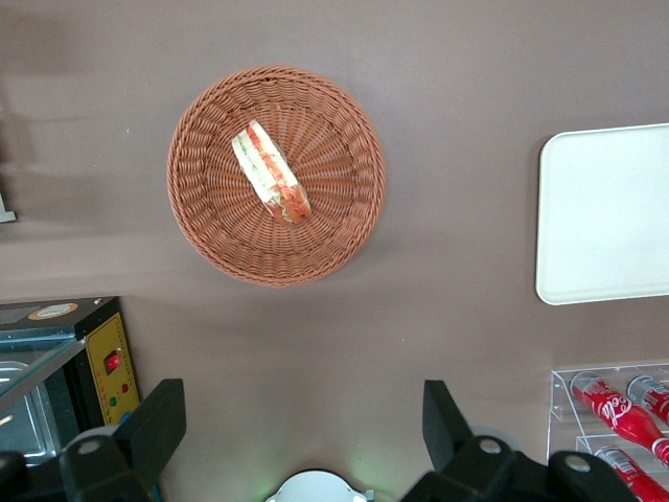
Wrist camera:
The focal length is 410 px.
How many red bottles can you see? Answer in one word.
Three
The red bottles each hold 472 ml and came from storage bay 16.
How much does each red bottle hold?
Each red bottle holds 472 ml.
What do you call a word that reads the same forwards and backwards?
A palindrome
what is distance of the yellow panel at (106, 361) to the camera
roughly 58.7 centimetres
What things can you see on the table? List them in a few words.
Wicker basket, sandwich, white tray, toaster oven, bottles in a clear bin
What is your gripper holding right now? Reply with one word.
Nothing
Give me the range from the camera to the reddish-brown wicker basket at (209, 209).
roughly 59.4 centimetres
